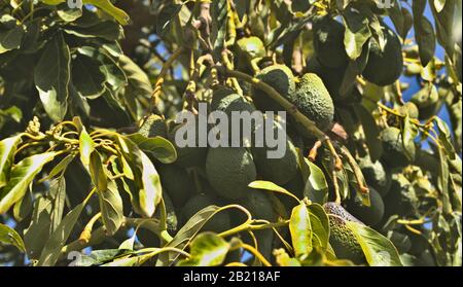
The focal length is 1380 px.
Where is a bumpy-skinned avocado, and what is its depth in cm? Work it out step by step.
Position in the image: (276, 165)
Edge pixels: (273, 121), (281, 184)
Apparent size = sqrt((281 - 273)**2 + (184 - 121)**2) = 64 px
Physical size ~ 9.2 cm
Distance from the camera = focal length * physical size / apparent size = 1380 * 9.2 / 64 = 198.4 cm
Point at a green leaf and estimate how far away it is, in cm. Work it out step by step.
Position in the image: (54, 77)
Edge pixels: (54, 119), (58, 33)
Apparent size = sqrt((58 - 54)**2 + (119 - 33)**2) = 86 px
Physical size ~ 13.3 cm
Distance from the camera = focal length * physical size / apparent size = 1380 * 13.3 / 86 = 213.4 cm
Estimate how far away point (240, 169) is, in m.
1.969
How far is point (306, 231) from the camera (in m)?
1.752
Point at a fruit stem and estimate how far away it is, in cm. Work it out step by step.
Position in the image: (278, 99)
Edge pixels: (216, 66), (326, 136)
Apparent size = sqrt((326 - 216)**2 + (136 - 66)**2) = 130 px
Physical size ~ 19.5 cm
Distance from the camera = focal length * physical size / apparent size = 1380 * 19.5 / 130 = 207.0 cm
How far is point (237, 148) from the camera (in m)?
1.990
